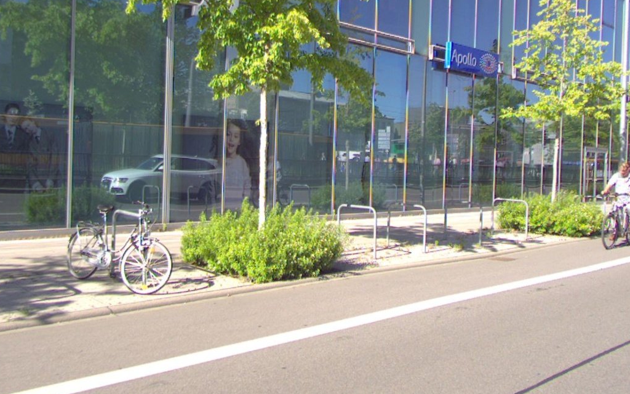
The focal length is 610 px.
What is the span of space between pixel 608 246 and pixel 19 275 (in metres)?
11.3

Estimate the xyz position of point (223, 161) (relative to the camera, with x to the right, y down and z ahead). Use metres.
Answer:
(-1.99, -0.74, 13.09)

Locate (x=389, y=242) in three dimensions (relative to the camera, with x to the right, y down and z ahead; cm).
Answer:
(142, 85, 1211)

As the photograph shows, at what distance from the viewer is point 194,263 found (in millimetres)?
9018

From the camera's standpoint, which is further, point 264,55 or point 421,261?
point 421,261

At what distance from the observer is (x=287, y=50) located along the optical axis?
370 inches

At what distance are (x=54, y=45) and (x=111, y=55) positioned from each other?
1.36 m

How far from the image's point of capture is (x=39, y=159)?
34.8 meters

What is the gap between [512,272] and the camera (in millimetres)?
9601

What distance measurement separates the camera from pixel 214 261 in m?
8.77

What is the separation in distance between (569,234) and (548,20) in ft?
17.7

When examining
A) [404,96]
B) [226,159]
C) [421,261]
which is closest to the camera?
[421,261]

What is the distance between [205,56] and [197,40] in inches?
17.0

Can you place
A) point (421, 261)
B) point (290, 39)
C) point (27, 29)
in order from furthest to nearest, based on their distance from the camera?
point (27, 29) → point (421, 261) → point (290, 39)

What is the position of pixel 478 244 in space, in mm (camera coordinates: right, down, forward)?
(3275, 908, 12759)

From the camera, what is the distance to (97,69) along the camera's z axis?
13.1 metres

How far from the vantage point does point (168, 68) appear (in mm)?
12007

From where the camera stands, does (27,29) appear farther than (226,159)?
No

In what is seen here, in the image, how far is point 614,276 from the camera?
9.62 m

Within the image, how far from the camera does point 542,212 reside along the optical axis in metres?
15.6

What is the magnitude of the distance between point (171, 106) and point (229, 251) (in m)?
4.82

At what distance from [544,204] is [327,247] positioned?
8.04m
